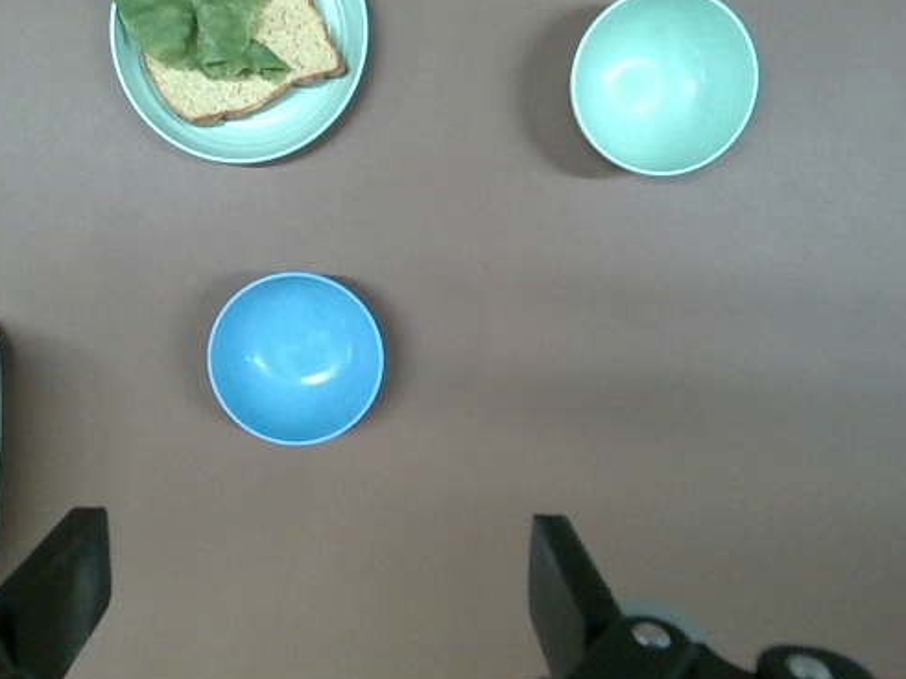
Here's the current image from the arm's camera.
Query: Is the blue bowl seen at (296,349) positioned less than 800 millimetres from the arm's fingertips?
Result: yes
